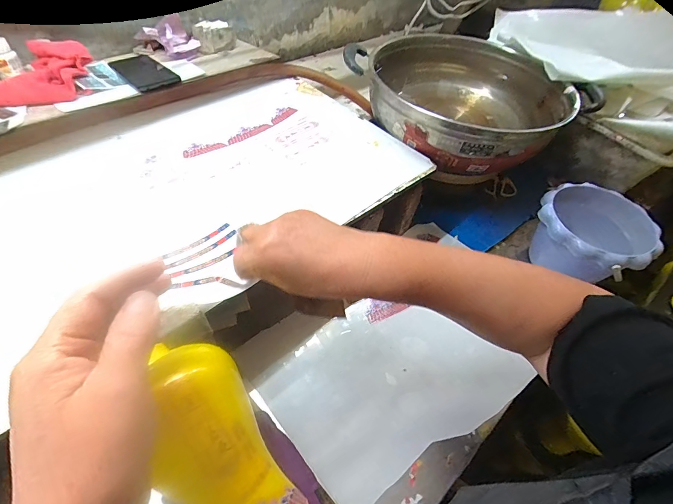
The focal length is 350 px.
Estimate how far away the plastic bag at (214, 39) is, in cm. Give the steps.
Edge pixels: (192, 36), (235, 36)
Physical span parallel to the image plane ≈ 8.9 cm
Span in pixels = 235 - 192 = 43 px
Distance = focal length × physical span / span in pixels = 350 × 8.9 / 43 = 72.4 cm
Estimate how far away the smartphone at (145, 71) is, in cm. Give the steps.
Edge pixels: (108, 63), (181, 81)
Physical span parallel to the image plane ≈ 13.8 cm
Span in pixels = √((181 - 108)² + (81 - 63)²) = 75 px
Distance = focal length × physical span / span in pixels = 350 × 13.8 / 75 = 64.4 cm
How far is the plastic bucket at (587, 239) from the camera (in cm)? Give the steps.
Edge pixels: (529, 244), (664, 245)
Physical span parallel to the image plane ≈ 21.1 cm
Span in pixels = √((664 - 529)² + (245 - 244)²) = 135 px
Distance = focal length × physical span / span in pixels = 350 × 21.1 / 135 = 54.7 cm
